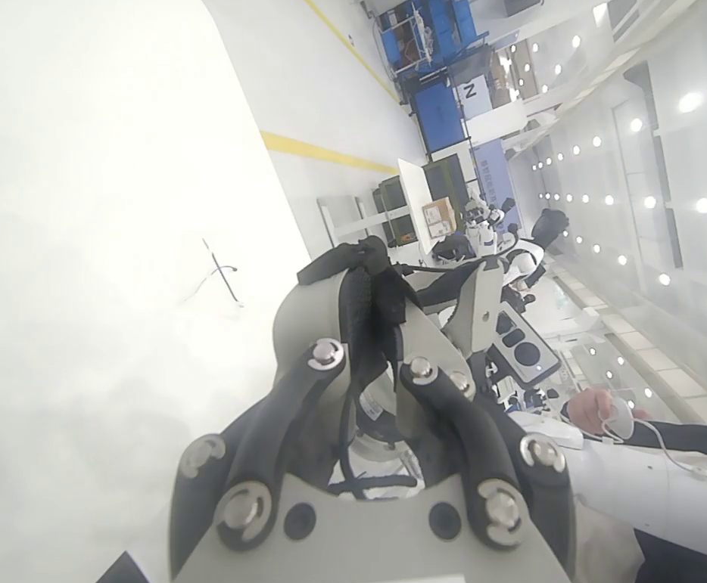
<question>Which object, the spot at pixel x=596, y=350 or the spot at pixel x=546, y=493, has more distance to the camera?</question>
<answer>the spot at pixel x=596, y=350</answer>
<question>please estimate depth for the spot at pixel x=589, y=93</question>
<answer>about 5.56 meters</answer>
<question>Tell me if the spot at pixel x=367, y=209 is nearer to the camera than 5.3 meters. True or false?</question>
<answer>true</answer>
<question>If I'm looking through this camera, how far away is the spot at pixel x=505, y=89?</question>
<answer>about 6.03 meters</answer>
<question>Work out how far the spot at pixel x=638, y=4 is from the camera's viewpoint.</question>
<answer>about 4.12 meters</answer>
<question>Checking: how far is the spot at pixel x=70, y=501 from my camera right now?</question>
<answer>about 0.27 meters</answer>
